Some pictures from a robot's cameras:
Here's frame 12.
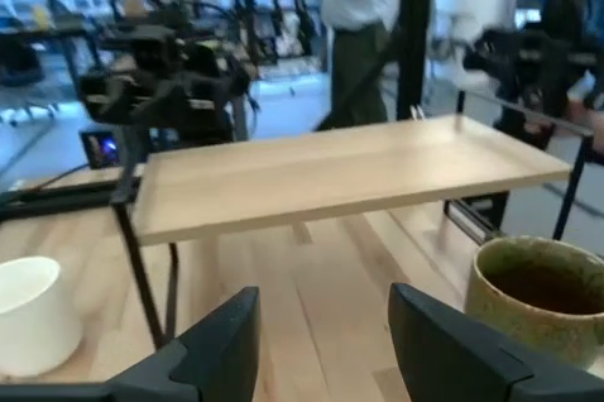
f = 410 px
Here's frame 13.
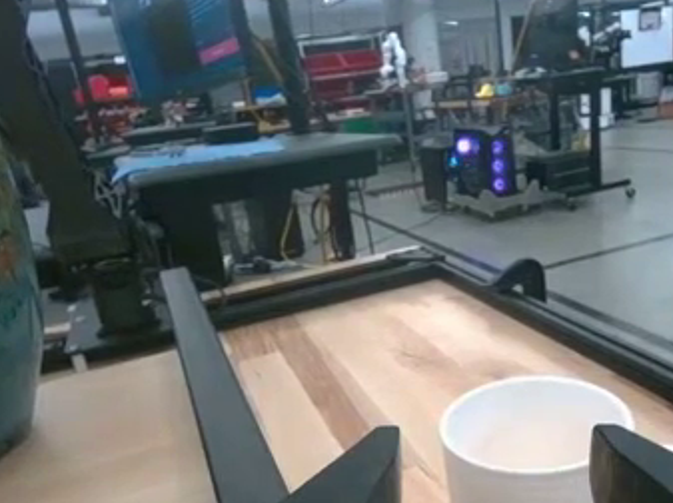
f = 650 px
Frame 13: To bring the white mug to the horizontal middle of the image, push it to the left.
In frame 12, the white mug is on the left.
